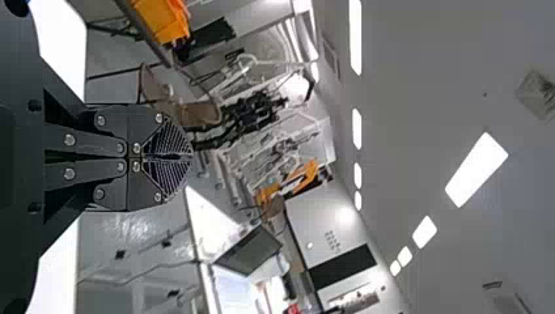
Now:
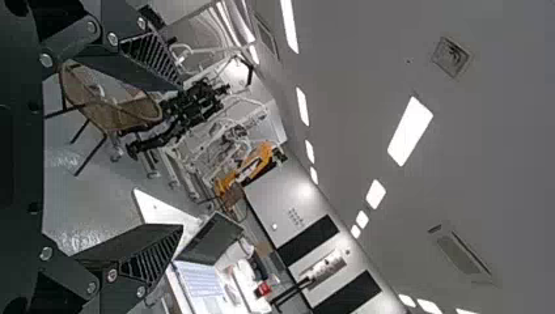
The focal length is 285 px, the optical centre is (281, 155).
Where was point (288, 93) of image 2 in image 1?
[344, 113]
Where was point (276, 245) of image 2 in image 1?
[308, 265]
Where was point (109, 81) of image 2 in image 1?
[179, 82]
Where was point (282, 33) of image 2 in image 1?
[346, 55]
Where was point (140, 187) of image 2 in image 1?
[189, 185]
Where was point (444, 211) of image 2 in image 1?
[507, 267]
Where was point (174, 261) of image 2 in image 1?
[212, 264]
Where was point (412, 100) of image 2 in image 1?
[485, 135]
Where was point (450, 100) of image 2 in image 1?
[533, 142]
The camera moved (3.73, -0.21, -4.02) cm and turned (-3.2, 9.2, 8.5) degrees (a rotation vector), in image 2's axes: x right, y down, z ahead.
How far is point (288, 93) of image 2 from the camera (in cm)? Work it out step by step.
Match in image 1: (344, 113)
Lens distortion: small
Corrected for the turn = (344, 113) rotated by (3.2, -9.2, -8.5) degrees = (290, 92)
Disparity in x = 290 - 288 = 2 px, too small to triangulate
Estimated depth ≈ 637.2 cm
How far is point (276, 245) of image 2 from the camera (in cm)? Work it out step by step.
Match in image 1: (308, 265)
Lens distortion: small
Corrected for the turn = (308, 265) rotated by (3.2, -9.2, -8.5) degrees = (277, 245)
Disparity in x = 277 - 276 = 1 px, too small to triangulate
Estimated depth ≈ 845.7 cm
